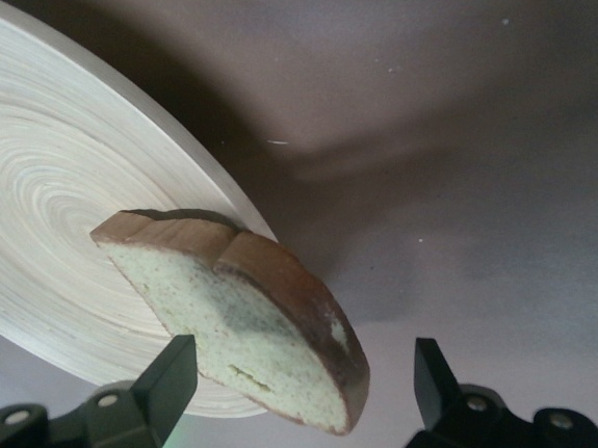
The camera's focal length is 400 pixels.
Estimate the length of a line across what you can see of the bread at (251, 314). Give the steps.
Real span ~ 11.5 cm
Endpoints: (174, 219), (346, 432)
Apparent span = sqrt((346 - 174)**2 + (432 - 219)**2) = 274 px
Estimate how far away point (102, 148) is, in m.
0.185
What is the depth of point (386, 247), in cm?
19.6
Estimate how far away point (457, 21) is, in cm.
12.7
